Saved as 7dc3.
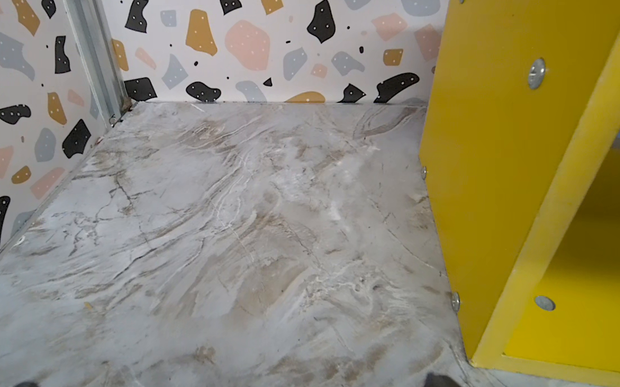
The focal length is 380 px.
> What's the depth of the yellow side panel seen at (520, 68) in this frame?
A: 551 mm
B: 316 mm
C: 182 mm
C
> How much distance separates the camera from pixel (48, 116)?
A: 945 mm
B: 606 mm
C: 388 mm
C
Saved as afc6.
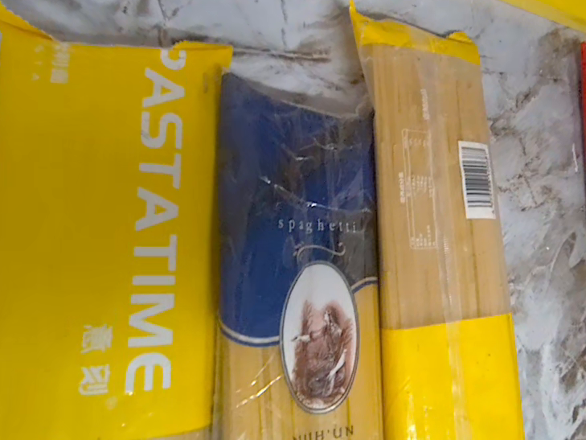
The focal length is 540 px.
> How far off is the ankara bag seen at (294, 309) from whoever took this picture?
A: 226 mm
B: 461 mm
A
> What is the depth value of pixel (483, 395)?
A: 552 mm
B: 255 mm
B
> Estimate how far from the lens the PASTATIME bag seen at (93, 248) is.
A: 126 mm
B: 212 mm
B
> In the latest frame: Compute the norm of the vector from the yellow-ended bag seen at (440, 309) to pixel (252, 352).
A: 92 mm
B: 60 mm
A
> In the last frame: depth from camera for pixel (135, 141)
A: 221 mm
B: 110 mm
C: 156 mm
A
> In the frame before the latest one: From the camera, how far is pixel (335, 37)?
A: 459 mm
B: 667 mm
A
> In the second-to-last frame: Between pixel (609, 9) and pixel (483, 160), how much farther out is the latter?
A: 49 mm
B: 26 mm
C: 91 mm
C
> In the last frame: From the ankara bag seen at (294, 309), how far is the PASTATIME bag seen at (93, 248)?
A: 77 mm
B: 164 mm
A
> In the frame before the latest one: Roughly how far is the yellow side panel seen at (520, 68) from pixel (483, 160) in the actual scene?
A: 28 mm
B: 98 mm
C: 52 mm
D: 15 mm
C
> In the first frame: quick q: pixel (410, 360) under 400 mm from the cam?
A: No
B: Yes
B
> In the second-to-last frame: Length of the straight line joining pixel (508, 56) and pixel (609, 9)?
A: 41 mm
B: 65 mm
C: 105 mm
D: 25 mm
B
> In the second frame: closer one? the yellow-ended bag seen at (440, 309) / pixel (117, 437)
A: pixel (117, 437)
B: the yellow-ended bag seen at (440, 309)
A
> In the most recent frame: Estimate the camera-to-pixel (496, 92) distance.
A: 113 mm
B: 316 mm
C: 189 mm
B
